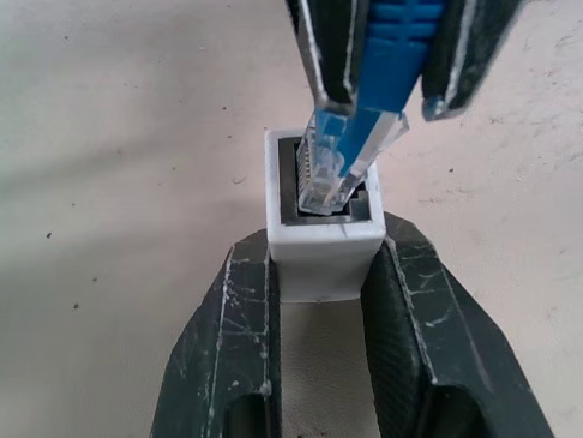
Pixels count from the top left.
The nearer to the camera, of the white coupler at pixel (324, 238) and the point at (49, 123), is the white coupler at pixel (324, 238).
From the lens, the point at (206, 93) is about 13.2 cm away.
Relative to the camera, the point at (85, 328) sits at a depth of 10.3 cm.
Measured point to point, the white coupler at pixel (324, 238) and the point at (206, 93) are 7.3 cm apart.
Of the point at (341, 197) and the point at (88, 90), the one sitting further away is the point at (88, 90).
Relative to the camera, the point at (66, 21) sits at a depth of 14.7 cm.
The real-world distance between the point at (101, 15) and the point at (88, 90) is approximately 3.1 cm.
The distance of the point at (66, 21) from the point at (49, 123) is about 4.1 cm.
